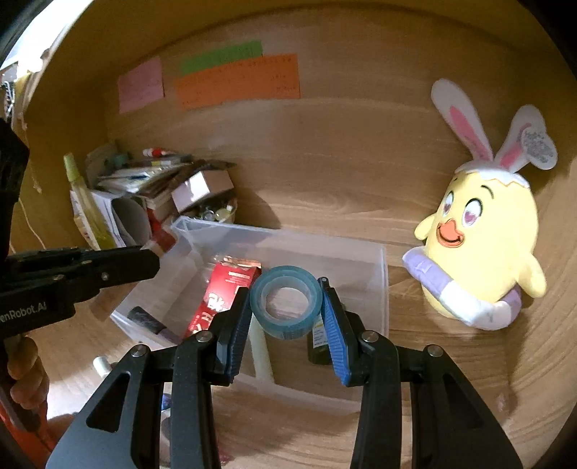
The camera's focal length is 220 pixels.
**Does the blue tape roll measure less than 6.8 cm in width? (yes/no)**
yes

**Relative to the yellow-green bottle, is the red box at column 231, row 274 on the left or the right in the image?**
right

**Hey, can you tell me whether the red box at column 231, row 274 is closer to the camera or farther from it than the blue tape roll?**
farther

